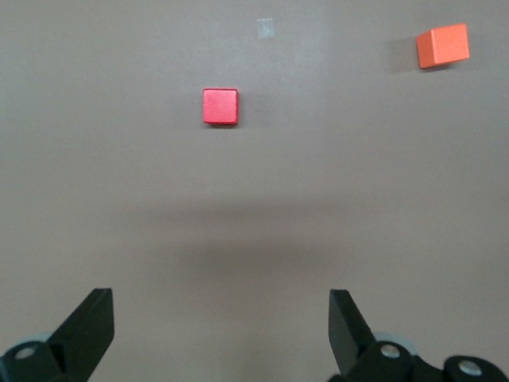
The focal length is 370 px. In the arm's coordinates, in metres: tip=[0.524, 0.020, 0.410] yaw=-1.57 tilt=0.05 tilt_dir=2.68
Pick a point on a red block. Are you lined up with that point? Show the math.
Red block: at (219, 102)
Where the gripper would land: (245, 162)
Error right in the image ≈ -0.033 m
Error up in the image ≈ 0.094 m
Image right, in the arm's axes = (cos(yaw), sin(yaw)) = (cos(-1.57), sin(-1.57)) = (0.001, -1.000)
Image up, in the arm's axes = (-sin(yaw), cos(yaw)) = (1.000, 0.001)
Move = error right × image right + error up × image up = -0.033 × (0.001, -1.000) + 0.094 × (1.000, 0.001) = (0.094, 0.033) m
Goal = tip + move = (0.524, 0.020) + (0.094, 0.033) = (0.618, 0.053) m
Length of the move = √(0.094² + 0.033²) = 0.100 m
Lined up (within 0.02 m)? 0.100 ≥ 0.02, so no
